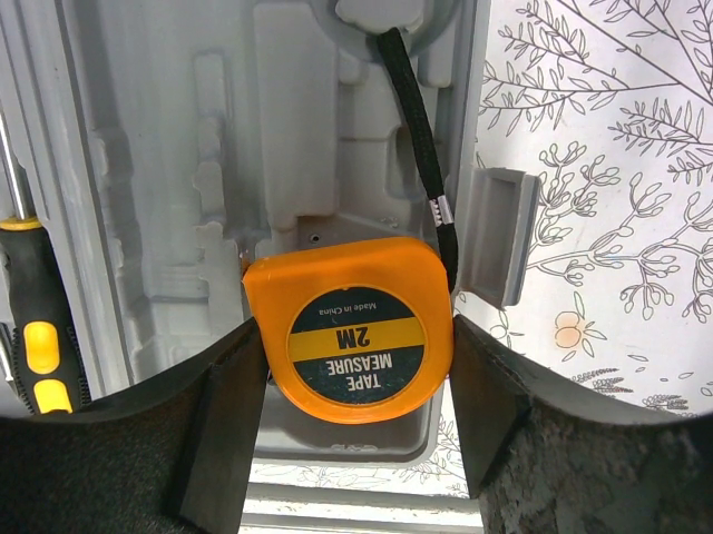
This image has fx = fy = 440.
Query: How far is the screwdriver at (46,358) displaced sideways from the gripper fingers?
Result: 111mm left
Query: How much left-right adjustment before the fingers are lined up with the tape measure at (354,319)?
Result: 1mm left
